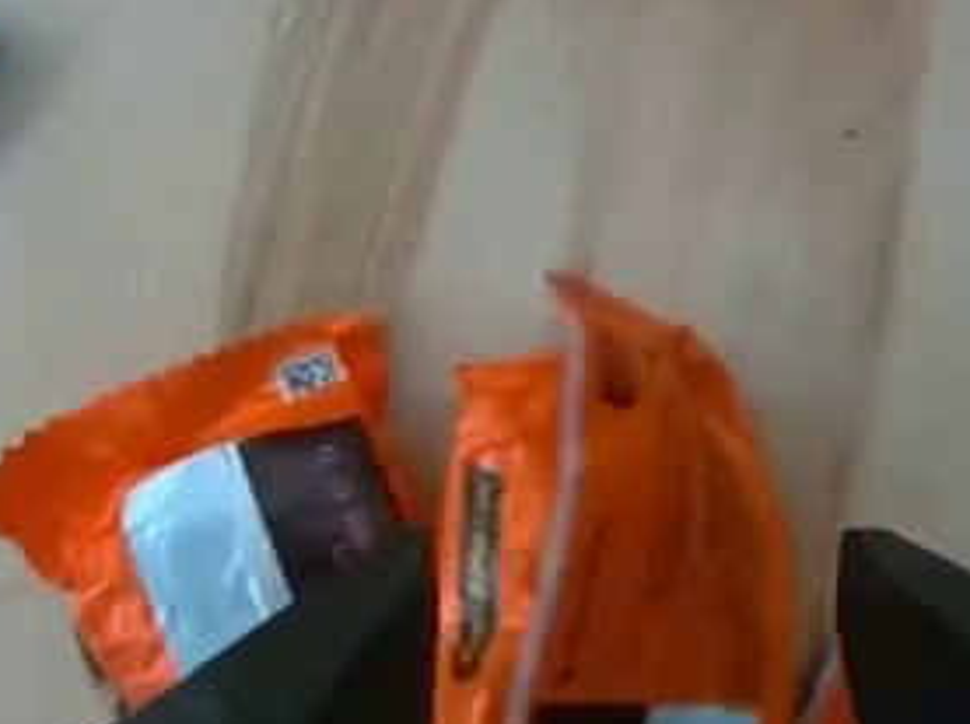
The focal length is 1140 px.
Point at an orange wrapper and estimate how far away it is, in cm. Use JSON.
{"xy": [204, 491], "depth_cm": 12.9}
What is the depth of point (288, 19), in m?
0.15
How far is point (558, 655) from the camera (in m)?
0.12
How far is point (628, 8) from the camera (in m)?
0.15
